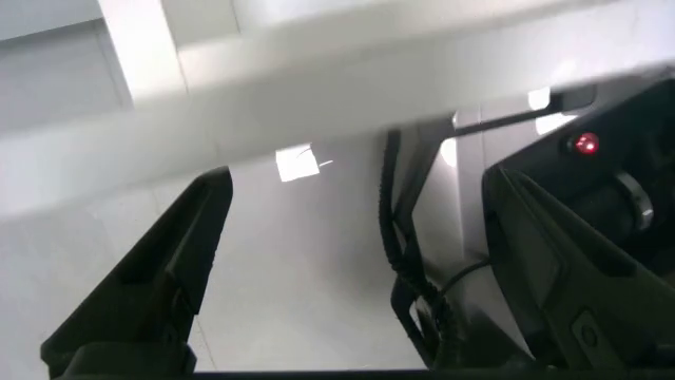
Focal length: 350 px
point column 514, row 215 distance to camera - 10.8 cm.
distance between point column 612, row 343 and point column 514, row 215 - 4.4 cm.
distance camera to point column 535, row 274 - 9.9 cm.
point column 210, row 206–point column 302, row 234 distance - 48.9 cm.
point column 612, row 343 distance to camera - 7.3 cm.
